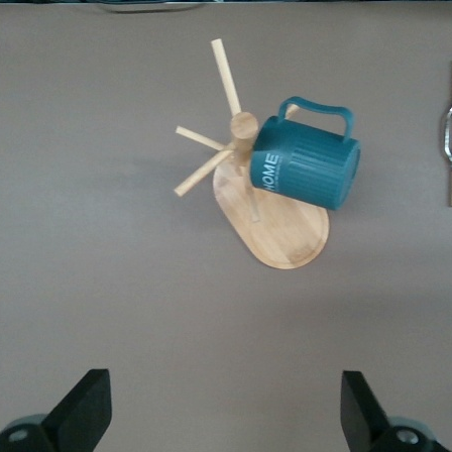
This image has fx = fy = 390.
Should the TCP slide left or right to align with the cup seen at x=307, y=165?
right
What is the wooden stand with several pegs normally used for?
Hanging mugs
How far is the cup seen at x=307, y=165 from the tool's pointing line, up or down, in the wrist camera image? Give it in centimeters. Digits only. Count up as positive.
+12.2
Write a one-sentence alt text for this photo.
A teal mug hangs on a wooden mug tree on a plain grey surface, with two black gripper fingers at the bottom of the view.
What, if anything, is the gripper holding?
Nothing
